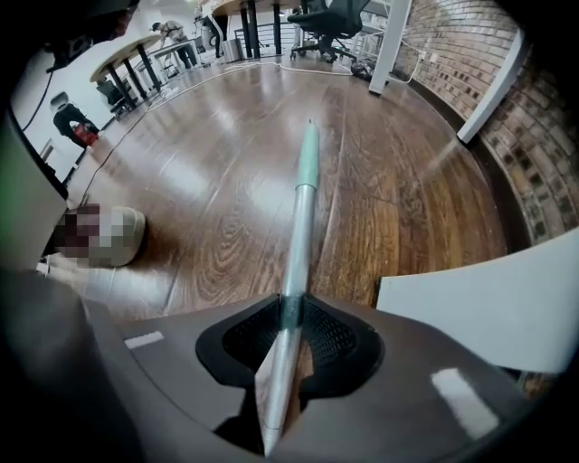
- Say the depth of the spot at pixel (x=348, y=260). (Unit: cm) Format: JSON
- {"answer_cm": 14.7}
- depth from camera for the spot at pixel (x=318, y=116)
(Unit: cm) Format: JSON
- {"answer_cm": 25.8}
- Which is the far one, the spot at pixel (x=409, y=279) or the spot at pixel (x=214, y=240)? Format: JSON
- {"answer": "spot at pixel (x=214, y=240)"}
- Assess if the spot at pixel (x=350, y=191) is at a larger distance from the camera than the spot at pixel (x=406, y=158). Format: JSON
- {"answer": false}
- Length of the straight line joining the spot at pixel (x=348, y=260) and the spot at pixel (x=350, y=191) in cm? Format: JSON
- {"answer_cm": 9.7}
